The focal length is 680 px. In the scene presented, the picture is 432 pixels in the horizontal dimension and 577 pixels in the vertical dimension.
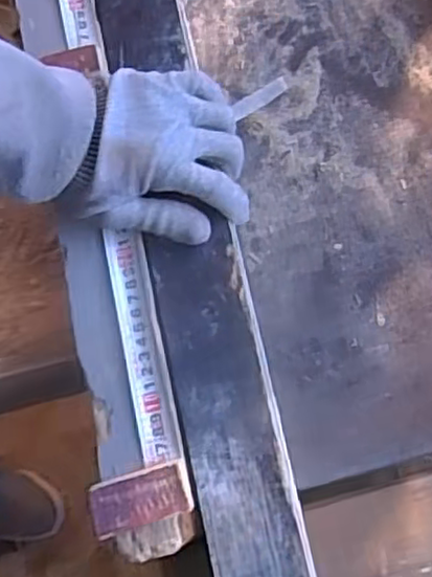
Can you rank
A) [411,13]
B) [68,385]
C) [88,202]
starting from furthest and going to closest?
[68,385] → [411,13] → [88,202]

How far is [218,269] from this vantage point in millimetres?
492

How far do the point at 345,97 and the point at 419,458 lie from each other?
0.944 feet

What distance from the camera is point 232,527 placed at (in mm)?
487

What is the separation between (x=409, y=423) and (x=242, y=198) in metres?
0.215

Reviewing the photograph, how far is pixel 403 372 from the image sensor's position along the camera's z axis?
52.8cm

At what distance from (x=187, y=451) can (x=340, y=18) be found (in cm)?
35.9

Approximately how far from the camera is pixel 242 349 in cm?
48.8

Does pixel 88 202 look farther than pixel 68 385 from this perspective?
No

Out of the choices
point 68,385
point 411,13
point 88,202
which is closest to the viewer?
point 88,202

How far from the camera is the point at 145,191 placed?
0.466 metres

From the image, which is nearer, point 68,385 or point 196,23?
point 196,23

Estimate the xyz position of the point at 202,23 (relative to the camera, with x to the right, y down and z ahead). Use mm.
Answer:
(-13, -225, 555)

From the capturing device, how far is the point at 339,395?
0.534 meters

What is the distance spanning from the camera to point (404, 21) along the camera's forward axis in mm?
531

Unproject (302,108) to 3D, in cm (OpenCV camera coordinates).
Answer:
(7.1, -14.9, 54.2)

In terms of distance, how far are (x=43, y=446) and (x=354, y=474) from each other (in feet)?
2.769

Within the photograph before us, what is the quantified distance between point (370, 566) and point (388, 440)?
8.9cm

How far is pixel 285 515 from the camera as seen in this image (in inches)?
18.95

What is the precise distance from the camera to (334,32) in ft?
1.769

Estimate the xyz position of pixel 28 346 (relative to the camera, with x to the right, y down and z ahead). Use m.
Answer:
(-0.154, 0.043, 0.620)

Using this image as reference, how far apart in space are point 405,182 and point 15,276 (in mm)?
355

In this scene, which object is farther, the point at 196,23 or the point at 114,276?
the point at 196,23
